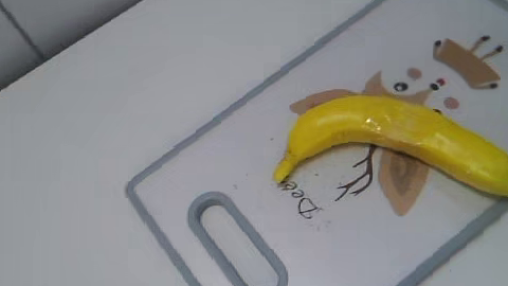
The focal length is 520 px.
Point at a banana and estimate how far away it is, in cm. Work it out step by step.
Location: (392, 123)
Edge pixels: (289, 136), (501, 150)
Span in the image = √((501 - 289)² + (150 - 136)²) = 212 px
True span ≈ 15.6 cm
Distance = focal length · true span / span in the image = 520 · 15.6 / 212 = 38.3 cm
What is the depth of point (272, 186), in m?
0.428
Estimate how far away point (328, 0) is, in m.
0.503
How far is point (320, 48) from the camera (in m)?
0.477
